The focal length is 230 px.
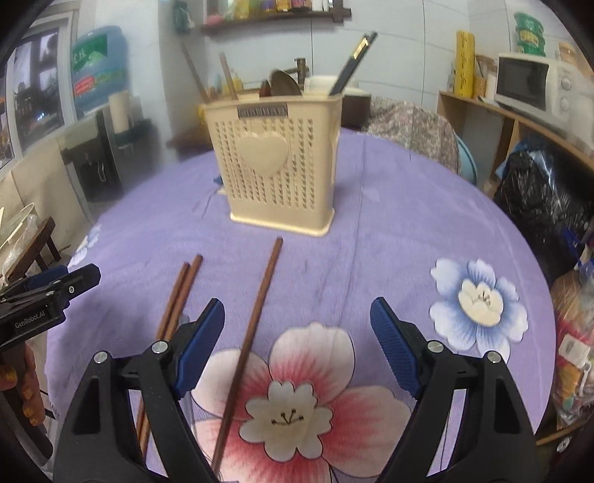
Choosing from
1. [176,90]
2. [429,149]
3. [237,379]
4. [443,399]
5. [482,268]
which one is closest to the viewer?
[443,399]

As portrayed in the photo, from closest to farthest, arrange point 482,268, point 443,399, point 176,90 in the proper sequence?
point 443,399
point 482,268
point 176,90

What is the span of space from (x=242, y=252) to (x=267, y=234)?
4.0cm

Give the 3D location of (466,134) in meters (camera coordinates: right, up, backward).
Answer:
(0.943, 0.590, -0.909)

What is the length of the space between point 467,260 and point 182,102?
1.173 meters

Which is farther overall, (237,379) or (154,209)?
(154,209)

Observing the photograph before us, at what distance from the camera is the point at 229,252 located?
0.248 metres

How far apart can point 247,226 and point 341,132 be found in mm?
421

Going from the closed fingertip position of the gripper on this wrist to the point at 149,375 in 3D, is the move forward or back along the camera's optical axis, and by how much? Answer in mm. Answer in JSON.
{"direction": "back", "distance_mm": 75}

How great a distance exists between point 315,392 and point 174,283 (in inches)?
6.87

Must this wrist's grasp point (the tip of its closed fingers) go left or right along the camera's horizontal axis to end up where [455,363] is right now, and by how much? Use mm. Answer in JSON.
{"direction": "right", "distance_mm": 57}

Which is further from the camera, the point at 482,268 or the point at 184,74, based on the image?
the point at 184,74

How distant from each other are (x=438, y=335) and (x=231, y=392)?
17.4 cm

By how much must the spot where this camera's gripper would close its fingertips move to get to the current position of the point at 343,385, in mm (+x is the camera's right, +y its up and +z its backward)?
(32, -68, -9)

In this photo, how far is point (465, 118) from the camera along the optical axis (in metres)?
0.882

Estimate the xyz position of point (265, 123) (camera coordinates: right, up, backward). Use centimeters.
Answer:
(-3.0, 10.8, -19.2)

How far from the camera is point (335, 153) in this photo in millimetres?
229

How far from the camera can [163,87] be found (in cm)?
67.9

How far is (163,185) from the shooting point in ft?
1.310

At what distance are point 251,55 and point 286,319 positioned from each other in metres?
1.266

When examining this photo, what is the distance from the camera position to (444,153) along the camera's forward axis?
2.195ft

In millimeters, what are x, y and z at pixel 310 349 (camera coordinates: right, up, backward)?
(10, -85, -163)

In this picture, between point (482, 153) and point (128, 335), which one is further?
point (482, 153)

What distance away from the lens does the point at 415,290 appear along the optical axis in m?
0.197

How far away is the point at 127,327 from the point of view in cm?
16.9

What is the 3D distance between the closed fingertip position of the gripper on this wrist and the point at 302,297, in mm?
74

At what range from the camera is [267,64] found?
914 millimetres
